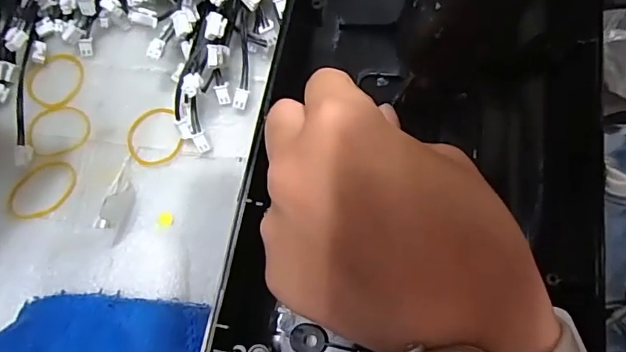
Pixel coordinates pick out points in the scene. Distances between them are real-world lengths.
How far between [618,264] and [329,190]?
29.2 cm

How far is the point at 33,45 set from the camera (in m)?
0.25

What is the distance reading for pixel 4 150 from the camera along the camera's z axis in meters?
0.24

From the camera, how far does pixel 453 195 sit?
144 millimetres

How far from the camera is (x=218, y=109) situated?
240 millimetres

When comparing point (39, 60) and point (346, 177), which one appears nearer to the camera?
point (346, 177)

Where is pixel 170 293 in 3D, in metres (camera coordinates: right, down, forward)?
(-0.063, 0.051, 0.210)

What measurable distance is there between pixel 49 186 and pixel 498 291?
0.665 ft

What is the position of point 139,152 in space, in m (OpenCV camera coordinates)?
(-0.086, -0.012, 0.238)

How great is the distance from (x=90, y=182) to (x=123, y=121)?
0.03 m

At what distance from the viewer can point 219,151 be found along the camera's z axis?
23.5cm

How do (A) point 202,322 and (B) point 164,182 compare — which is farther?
(B) point 164,182

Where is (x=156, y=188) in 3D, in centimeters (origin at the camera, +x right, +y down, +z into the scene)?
(-7.5, 0.6, 22.9)

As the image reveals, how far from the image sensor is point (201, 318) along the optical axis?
19.9 cm

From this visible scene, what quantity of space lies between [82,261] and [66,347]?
3.7 centimetres

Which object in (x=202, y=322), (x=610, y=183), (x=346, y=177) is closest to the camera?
(x=346, y=177)

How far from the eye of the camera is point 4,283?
0.693 feet

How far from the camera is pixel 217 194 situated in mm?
227

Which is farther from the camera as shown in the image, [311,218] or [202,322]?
[202,322]

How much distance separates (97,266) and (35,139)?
0.08 m

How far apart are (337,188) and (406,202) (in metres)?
0.02

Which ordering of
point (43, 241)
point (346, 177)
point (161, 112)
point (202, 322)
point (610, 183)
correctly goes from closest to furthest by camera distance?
point (346, 177) → point (202, 322) → point (43, 241) → point (161, 112) → point (610, 183)

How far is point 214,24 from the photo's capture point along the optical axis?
0.20 meters
